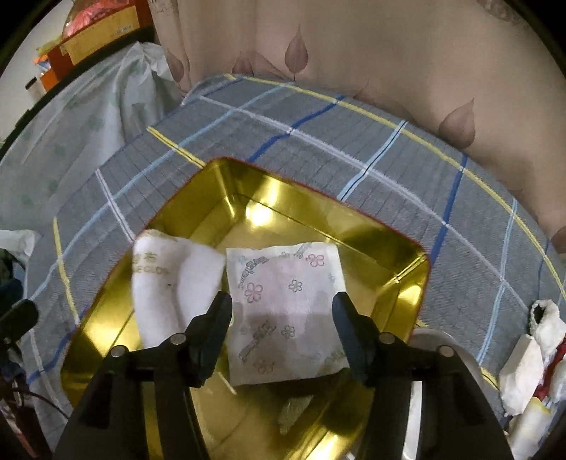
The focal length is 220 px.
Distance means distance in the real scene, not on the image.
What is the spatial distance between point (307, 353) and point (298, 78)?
412 millimetres

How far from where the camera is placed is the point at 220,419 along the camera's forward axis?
4.32 inches

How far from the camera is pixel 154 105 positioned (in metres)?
0.527

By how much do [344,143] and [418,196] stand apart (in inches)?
4.05

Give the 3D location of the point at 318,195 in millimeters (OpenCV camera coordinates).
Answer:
(24, -29, 139)

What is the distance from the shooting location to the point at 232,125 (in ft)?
0.845

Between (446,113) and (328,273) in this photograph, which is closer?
(328,273)

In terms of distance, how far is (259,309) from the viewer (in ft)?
0.447

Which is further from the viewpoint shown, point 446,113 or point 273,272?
point 446,113

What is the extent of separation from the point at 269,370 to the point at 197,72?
0.512 meters

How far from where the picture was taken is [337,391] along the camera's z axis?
11.7 centimetres

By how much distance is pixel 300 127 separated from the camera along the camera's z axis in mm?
245

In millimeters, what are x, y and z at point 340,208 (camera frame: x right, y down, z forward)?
(38, -20, 137)

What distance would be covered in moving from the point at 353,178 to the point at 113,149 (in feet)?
2.262

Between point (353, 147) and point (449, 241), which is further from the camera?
point (353, 147)

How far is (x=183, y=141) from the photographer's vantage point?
0.818 feet

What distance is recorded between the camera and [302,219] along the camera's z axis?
17.3 centimetres

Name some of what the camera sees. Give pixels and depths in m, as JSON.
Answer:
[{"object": "gold tin tray", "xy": [406, 243], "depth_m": 0.123}, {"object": "rolled white towel", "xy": [166, 283], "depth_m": 0.115}, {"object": "white flower-printed tissue pack", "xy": [283, 311], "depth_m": 0.133}]
